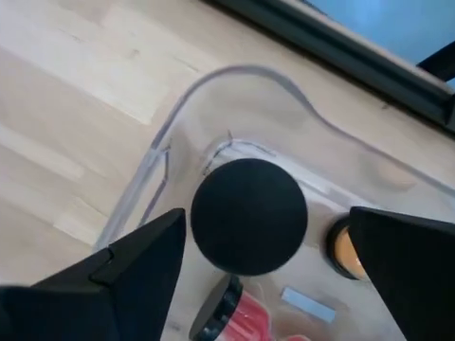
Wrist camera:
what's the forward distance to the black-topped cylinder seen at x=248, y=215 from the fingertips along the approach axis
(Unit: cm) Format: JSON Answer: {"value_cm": 0.6}
